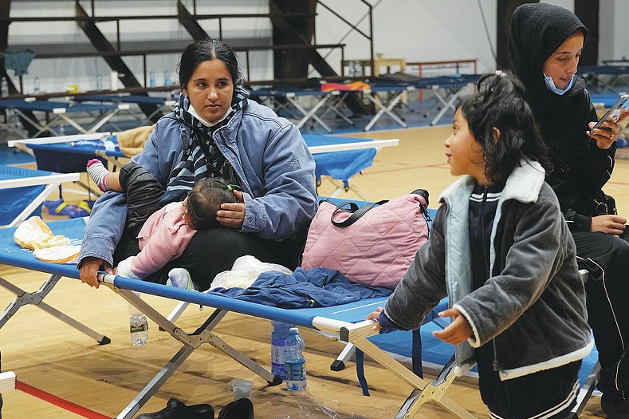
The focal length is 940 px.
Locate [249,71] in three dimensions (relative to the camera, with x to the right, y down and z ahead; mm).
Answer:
(-888, -1896, 12984)

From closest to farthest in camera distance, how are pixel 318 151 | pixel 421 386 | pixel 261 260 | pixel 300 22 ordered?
pixel 421 386, pixel 261 260, pixel 318 151, pixel 300 22

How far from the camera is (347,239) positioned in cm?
252

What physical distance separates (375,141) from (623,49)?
13.7 metres

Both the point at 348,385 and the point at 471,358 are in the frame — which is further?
the point at 348,385

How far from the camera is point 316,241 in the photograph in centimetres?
263

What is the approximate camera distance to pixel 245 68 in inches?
528

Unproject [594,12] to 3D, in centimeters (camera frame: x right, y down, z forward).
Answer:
(518, -364, 1749)

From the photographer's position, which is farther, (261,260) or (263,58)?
(263,58)

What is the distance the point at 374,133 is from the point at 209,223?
806cm

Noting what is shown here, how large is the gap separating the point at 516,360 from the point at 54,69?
10706 millimetres

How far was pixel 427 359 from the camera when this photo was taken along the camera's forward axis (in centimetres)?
314

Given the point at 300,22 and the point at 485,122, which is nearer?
the point at 485,122

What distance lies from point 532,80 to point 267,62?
35.9ft

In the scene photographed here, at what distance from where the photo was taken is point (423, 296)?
1844 millimetres

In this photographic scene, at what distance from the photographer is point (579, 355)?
1.75 meters

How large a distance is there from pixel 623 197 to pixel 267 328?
3.41 metres

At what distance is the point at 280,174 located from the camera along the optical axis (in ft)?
9.28

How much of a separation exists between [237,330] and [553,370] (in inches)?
77.9

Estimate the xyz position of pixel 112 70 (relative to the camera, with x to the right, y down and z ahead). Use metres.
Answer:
(-2.53, -1.73, 11.78)

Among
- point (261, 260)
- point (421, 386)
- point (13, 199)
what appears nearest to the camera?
point (421, 386)

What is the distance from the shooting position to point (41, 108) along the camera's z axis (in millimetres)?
8624

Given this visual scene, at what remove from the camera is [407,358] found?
317 centimetres
